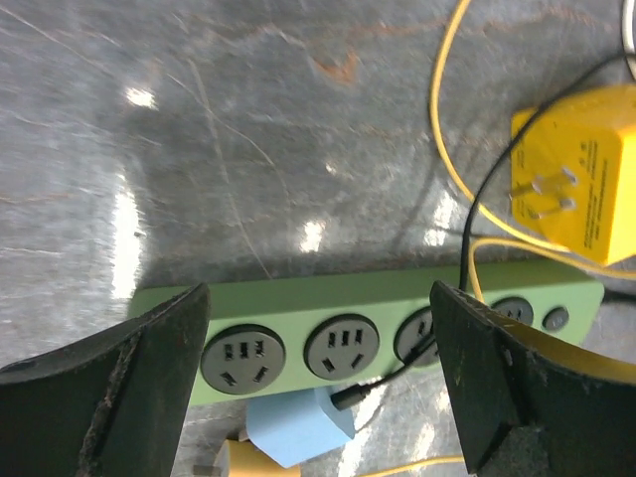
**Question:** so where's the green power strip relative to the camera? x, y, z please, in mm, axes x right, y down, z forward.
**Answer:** (-14, 29, 170)

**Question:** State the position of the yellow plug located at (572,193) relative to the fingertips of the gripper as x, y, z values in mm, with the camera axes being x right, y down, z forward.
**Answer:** (110, -39, 19)

